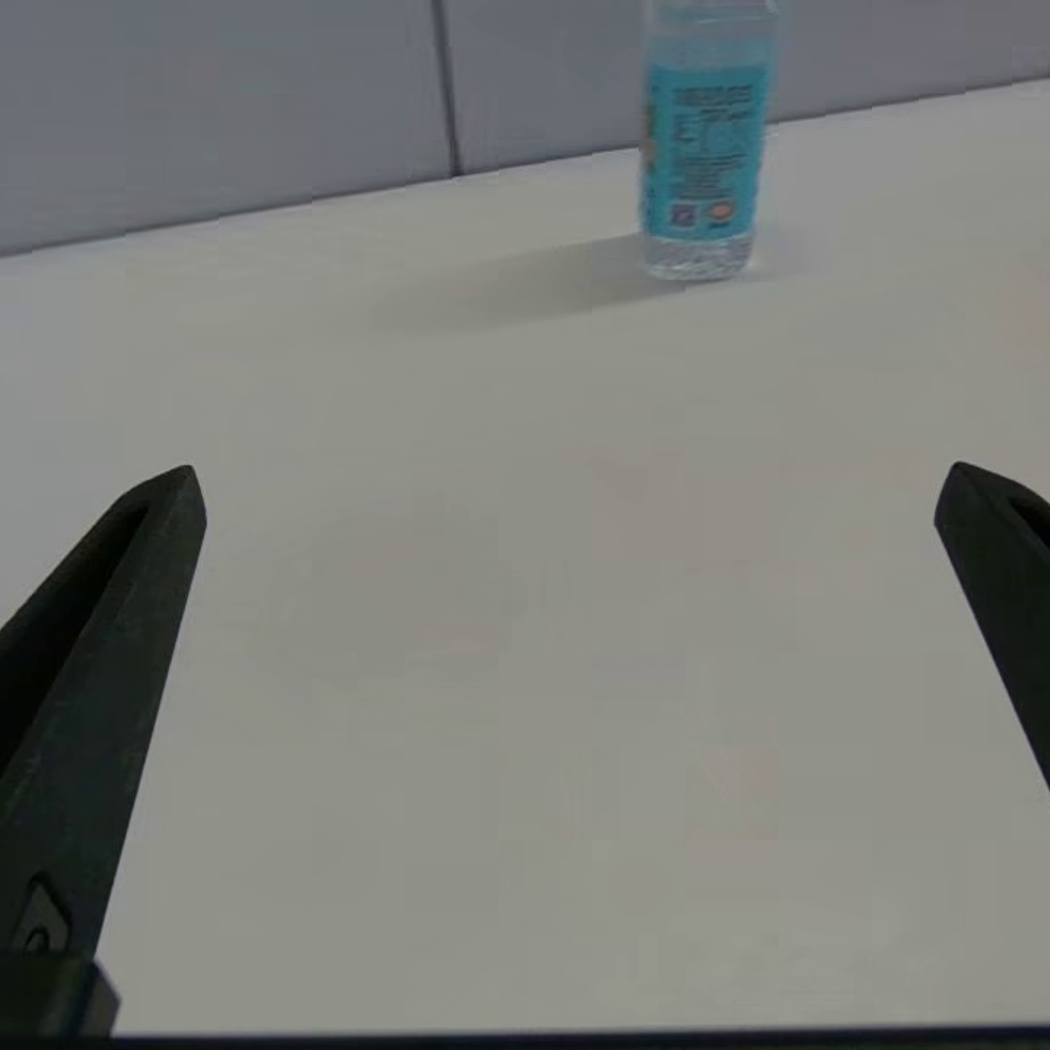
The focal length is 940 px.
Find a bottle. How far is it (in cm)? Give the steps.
Pixel: (683, 126)
Edge pixels: (643, 138), (763, 140)
Size in the image = sqrt((763 - 643)^2 + (140 - 138)^2) = 120 px
Real size ≈ 5.5 cm
Distance = focal length * real size / size in the image = 940 * 5.5 / 120 = 43.1 cm
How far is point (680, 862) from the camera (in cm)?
27.7
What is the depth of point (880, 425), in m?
0.399
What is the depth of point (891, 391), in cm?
41.3
